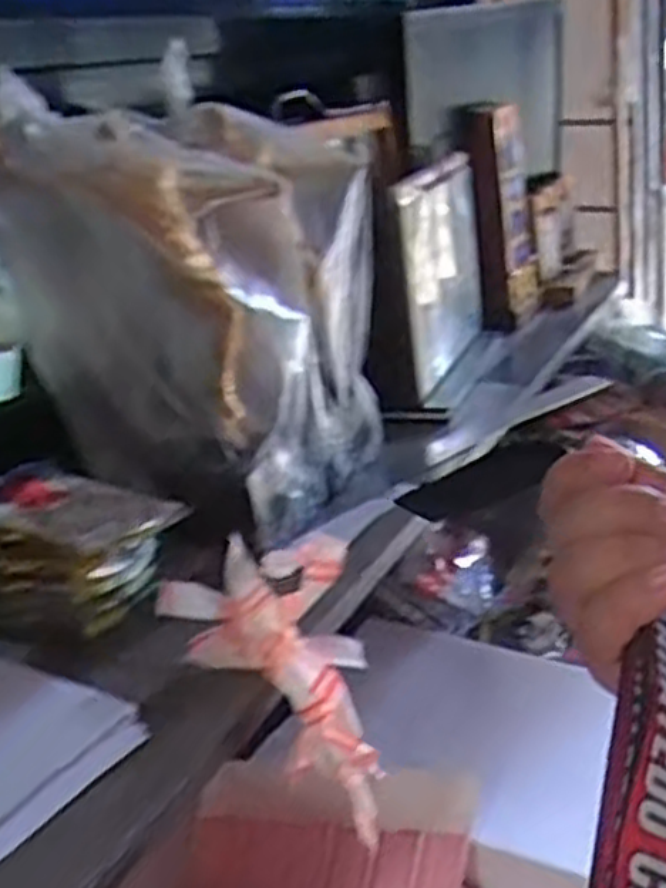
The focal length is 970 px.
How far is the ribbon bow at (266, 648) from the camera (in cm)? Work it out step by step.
Opposite edges: (156, 598), (377, 833)
True size: about 16.5 cm
Size in pixels = sqrt((377 - 156)^2 + (833 - 598)^2) = 323 px
Depth = focal length * true size / size in pixels = 970 * 16.5 / 323 = 49.6 cm
